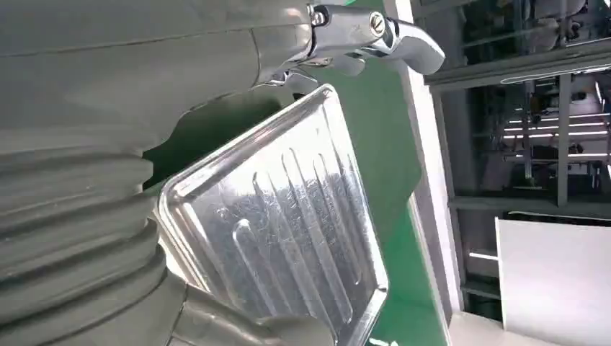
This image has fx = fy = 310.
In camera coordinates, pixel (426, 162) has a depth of 2.6 m.
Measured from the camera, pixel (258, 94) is 0.4 m away.
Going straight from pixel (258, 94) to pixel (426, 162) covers 2.5 m.
